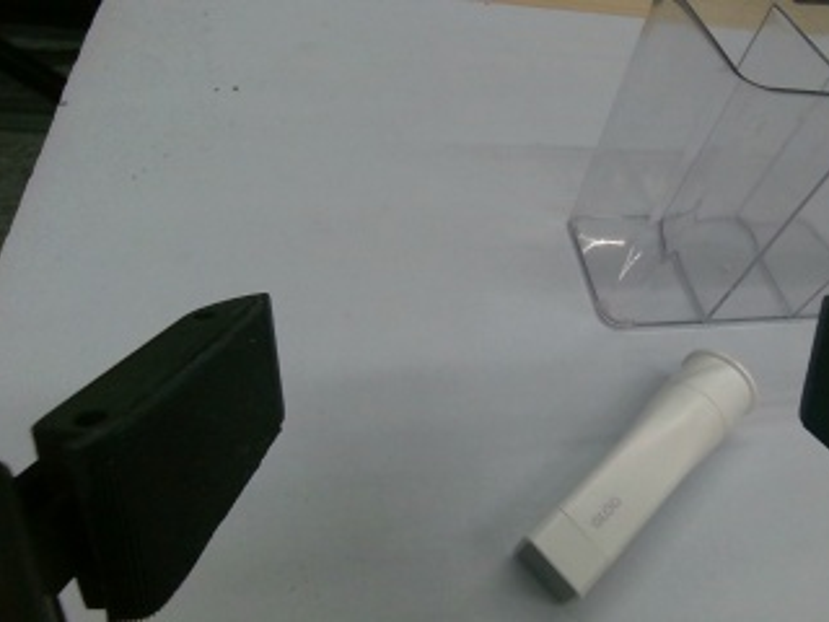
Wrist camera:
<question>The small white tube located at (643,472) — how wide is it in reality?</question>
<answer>about 2.0 cm</answer>
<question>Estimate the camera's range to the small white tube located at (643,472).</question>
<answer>about 16.3 cm</answer>
